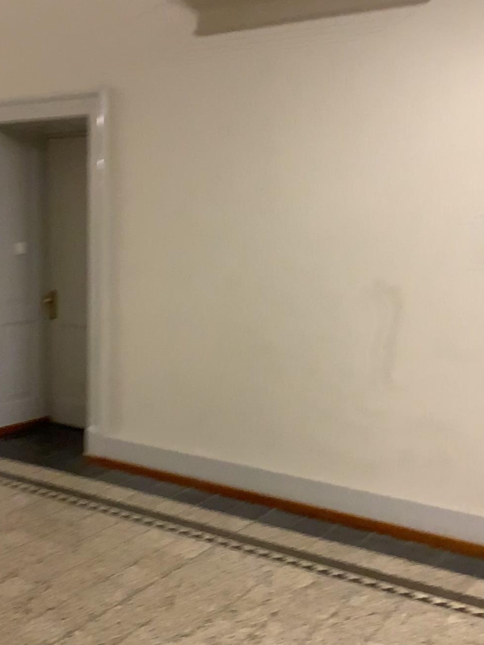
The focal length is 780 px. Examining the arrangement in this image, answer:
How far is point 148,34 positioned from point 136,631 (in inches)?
140

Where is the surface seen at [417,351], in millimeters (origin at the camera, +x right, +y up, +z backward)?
(920, -151, -4141)

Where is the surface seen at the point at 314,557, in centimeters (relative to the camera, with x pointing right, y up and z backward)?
(35, -113, -380)

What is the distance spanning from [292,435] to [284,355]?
0.48 meters

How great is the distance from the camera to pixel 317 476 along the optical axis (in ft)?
14.9

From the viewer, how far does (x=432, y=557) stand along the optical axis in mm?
3844

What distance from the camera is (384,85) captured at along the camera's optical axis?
4118 millimetres

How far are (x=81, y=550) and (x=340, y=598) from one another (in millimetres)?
1273

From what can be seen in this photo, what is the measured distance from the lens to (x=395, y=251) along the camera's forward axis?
416 centimetres

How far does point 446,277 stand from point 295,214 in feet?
3.08

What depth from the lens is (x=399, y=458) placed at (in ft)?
13.9

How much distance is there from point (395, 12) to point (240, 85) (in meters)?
0.99

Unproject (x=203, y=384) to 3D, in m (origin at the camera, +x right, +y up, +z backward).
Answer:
(-0.24, -0.39, -4.91)

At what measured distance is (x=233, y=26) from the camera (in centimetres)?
456

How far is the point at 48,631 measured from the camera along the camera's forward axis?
3.05 metres

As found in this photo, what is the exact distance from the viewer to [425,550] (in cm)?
394

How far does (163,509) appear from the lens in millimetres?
4397
